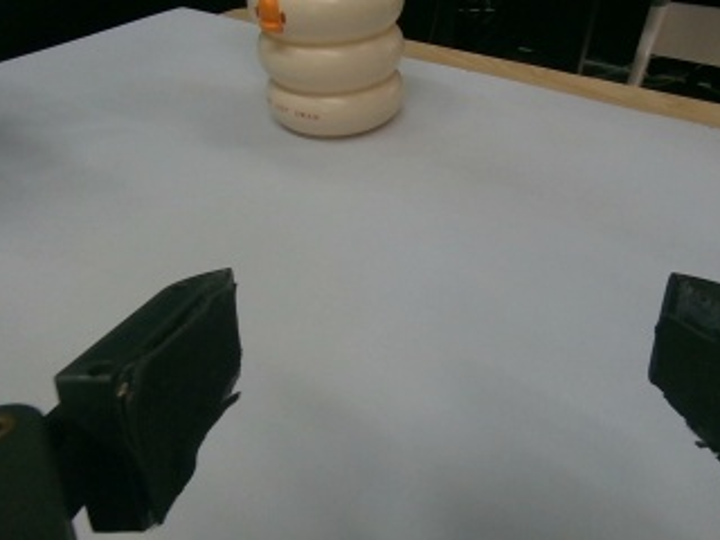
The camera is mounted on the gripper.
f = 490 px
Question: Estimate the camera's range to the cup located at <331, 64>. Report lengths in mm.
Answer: Estimated at 311 millimeters.

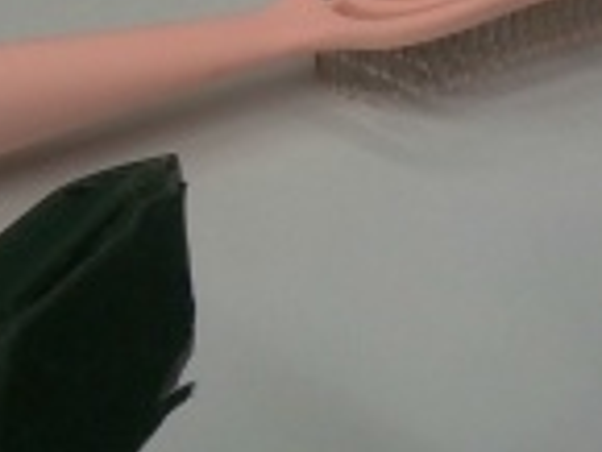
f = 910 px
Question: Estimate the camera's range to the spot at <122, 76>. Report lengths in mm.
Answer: Estimated at 232 millimeters.

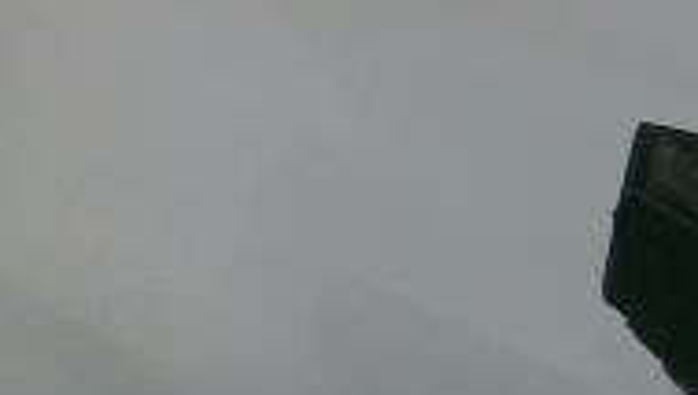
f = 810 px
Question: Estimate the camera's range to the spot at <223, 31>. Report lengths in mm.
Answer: Estimated at 269 millimeters.

